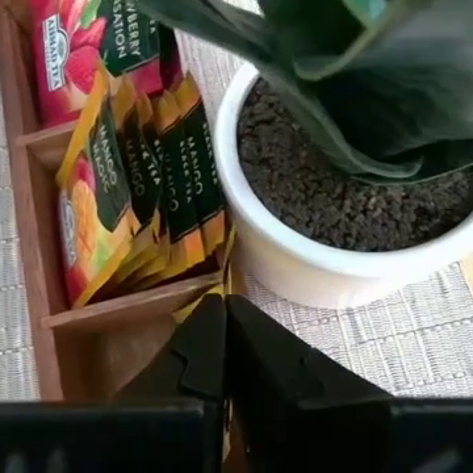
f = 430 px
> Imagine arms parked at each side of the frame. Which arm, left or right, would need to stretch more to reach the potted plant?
Left.
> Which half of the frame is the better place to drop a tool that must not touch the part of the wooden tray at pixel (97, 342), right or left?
Right.
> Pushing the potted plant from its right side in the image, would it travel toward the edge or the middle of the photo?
The middle.
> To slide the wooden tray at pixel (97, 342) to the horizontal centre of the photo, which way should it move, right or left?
Right.
